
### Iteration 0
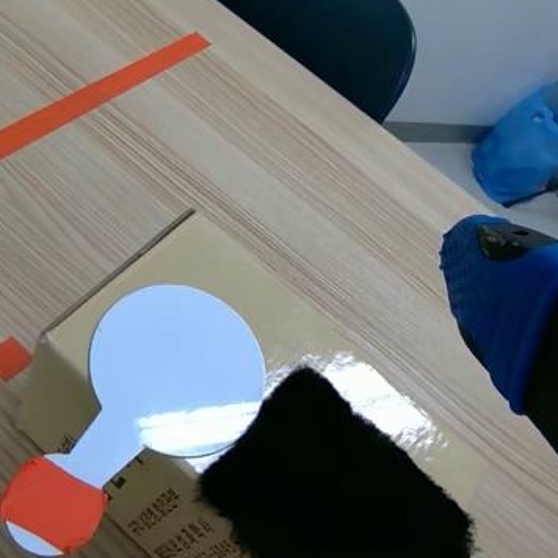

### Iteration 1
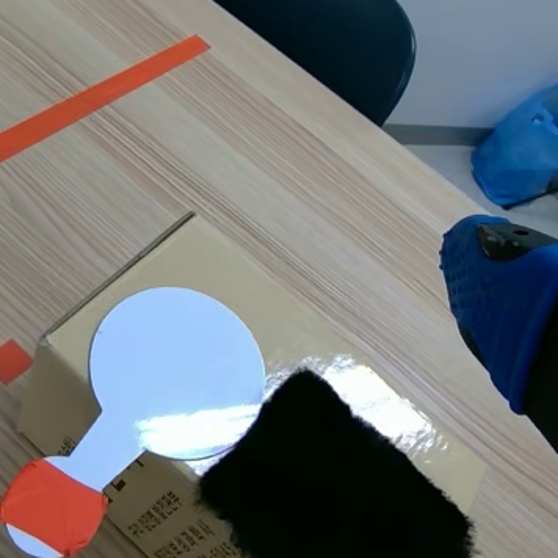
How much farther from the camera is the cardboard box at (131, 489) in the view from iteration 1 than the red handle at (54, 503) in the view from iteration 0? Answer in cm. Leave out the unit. 5.7
